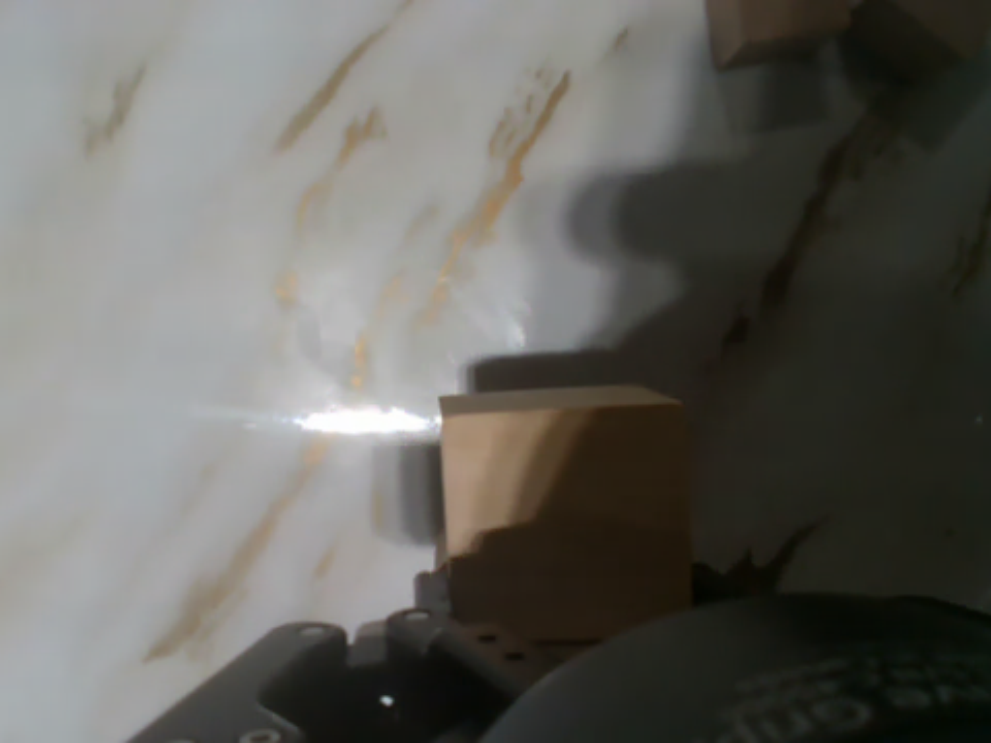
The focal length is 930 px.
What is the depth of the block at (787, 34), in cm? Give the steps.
Actual size ≈ 3.4 cm
Edge pixels: (711, 34), (837, 34)
Size in the image = 837 - 711 = 126 px
Distance = focal length * actual size / size in the image = 930 * 3.4 / 126 = 25.1 cm
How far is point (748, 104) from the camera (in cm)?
28.5
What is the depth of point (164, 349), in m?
0.30
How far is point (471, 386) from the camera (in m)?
0.30
